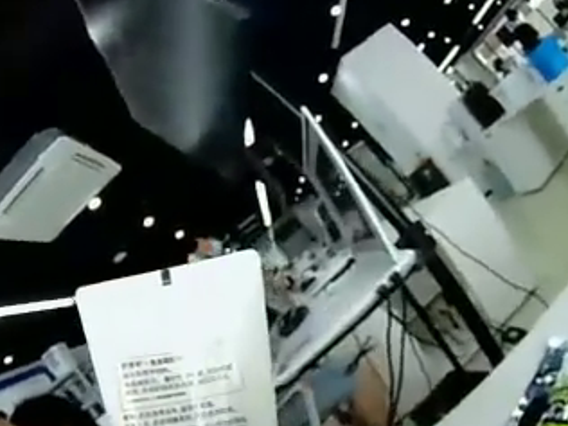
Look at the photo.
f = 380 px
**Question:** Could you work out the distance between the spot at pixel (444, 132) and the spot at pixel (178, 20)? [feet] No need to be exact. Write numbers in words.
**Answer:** Fourteen feet

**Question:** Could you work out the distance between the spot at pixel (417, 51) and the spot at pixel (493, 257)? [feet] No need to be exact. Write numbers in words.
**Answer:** Twelve feet

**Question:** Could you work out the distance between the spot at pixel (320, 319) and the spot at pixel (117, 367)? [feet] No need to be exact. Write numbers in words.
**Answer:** Two feet

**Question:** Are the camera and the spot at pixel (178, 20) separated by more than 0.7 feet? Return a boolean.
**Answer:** True

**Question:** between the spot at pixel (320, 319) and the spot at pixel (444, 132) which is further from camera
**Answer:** The spot at pixel (444, 132)

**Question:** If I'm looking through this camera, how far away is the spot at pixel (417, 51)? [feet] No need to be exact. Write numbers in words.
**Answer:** Fifteen feet

